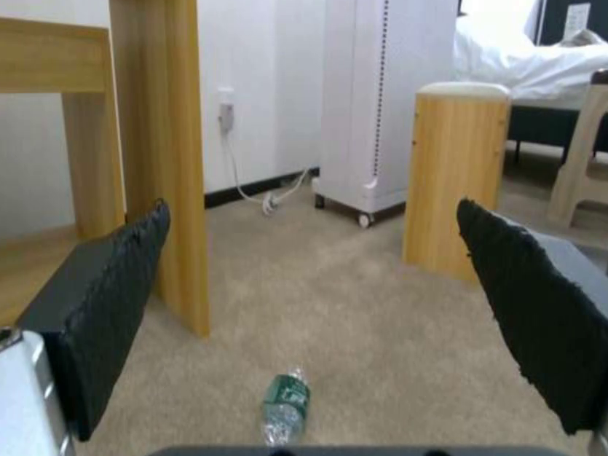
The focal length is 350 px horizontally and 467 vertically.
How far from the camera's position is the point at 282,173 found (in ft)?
5.927

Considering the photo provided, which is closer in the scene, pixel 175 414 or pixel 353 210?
pixel 175 414

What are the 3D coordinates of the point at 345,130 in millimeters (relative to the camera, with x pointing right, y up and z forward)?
(157, 281, 1355)

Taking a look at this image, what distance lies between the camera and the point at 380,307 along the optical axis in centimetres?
90.7

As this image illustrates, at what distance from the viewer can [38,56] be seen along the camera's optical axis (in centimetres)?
59.3

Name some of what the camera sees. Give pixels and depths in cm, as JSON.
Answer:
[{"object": "bottle", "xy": [285, 404], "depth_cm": 56.8}]

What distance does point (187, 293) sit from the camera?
0.776 meters

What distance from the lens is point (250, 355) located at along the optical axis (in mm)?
737

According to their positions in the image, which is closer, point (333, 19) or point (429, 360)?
point (429, 360)

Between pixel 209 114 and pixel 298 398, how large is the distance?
1.105m

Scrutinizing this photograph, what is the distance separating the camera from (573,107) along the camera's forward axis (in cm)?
182.3

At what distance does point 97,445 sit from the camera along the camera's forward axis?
55.1 centimetres

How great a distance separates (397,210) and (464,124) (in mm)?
618

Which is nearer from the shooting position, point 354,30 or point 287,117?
point 354,30

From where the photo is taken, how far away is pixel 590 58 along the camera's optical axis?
175.0cm

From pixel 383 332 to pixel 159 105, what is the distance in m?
0.614

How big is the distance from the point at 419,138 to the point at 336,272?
37.4 cm

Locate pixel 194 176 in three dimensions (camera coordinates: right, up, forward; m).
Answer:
(-0.216, 0.077, 0.693)
